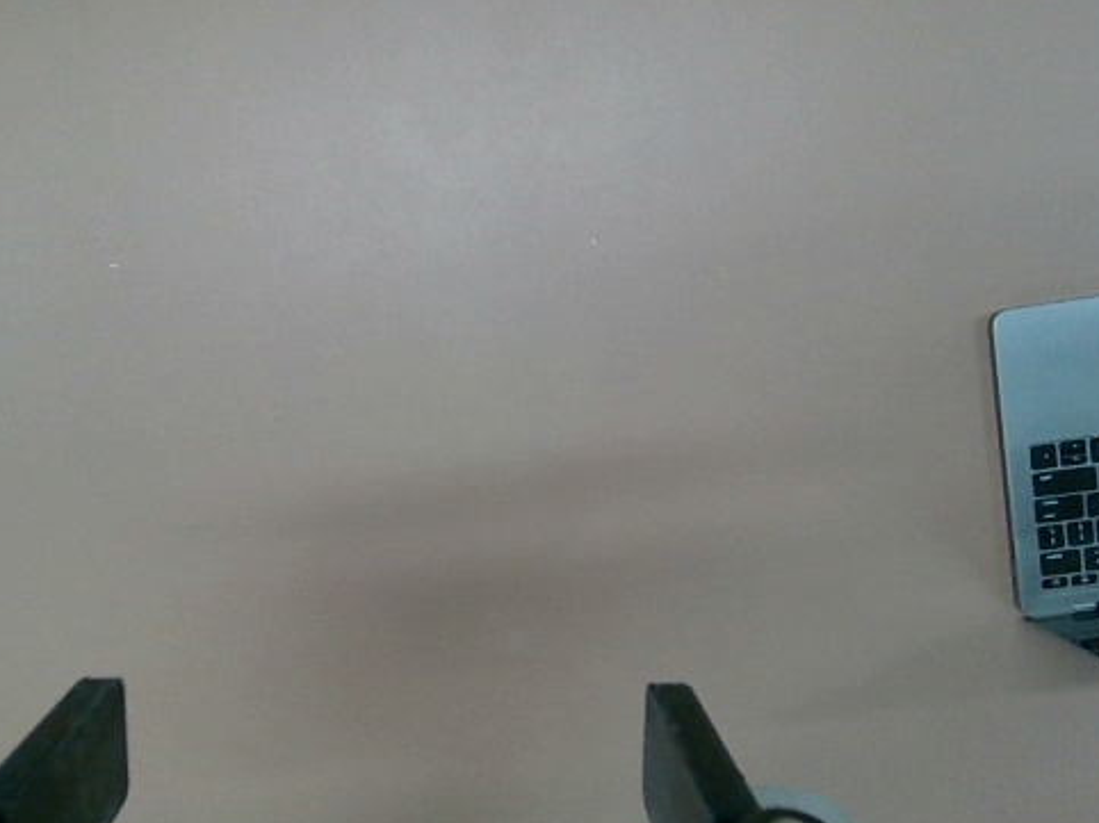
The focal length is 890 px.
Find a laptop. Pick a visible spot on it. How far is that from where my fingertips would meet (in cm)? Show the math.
Where the fingertips would meet: pixel (389, 702), depth ≈ 16.4 cm
Laptop: pixel (1079, 363), depth ≈ 57.3 cm
Ahead = object depth - fingertip depth = 57.3 - 16.4 = 40.9 cm
Right of the fingertips ≈ 42.6 cm
Down from the fingertips ≈ -6.5 cm
Distance = √(ahead² + right² + down²) = √(40.9² + 42.6² + (-6.5)²) = 59.4 cm
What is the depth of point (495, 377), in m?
0.601
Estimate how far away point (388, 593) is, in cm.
62.0
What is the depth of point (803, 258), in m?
0.582
